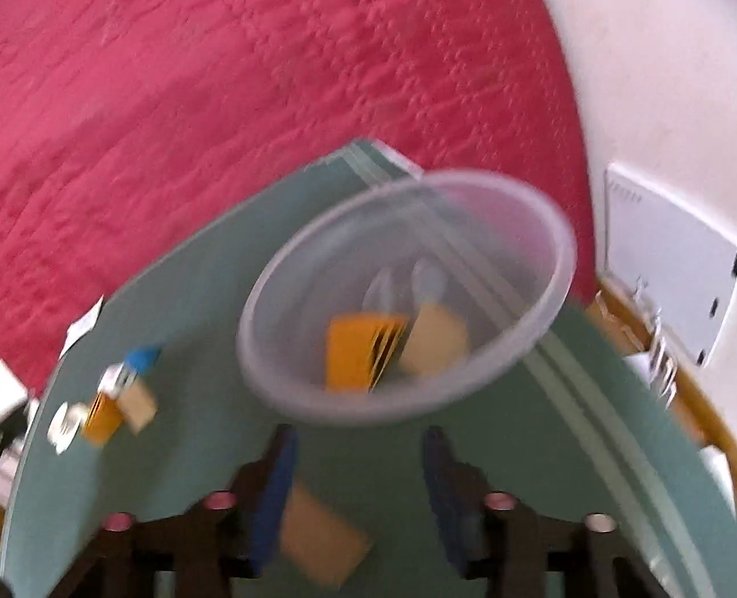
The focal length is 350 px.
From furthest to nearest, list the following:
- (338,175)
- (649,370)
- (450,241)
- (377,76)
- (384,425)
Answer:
1. (649,370)
2. (377,76)
3. (338,175)
4. (450,241)
5. (384,425)

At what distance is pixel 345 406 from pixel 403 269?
13.9cm

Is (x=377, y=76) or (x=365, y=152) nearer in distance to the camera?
(x=365, y=152)

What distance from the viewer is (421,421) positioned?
0.555 feet

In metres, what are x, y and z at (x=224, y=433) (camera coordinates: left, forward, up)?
(0.099, 0.214, -0.090)

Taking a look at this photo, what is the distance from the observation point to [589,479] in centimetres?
11.3

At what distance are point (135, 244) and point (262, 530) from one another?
728 mm

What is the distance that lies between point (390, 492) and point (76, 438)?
0.404 metres

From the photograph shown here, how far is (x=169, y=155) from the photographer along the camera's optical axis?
1.776 feet

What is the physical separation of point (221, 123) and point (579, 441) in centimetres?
66.2

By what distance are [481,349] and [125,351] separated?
0.436 metres

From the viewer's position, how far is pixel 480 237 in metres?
0.258

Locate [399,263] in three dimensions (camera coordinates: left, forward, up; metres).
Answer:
(-0.024, 0.270, 0.027)

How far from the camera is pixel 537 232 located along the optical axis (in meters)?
0.211

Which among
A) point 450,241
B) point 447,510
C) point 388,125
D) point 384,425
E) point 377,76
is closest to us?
point 447,510

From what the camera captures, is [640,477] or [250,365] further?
[250,365]

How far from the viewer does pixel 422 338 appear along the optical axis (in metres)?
0.184

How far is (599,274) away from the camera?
89.3 centimetres

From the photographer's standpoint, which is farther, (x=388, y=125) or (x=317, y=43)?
(x=388, y=125)

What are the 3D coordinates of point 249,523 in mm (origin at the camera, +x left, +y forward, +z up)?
(25, 61, -47)

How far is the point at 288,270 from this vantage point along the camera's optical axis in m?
0.285

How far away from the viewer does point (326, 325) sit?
0.251 meters

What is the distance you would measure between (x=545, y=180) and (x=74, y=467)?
0.972 metres
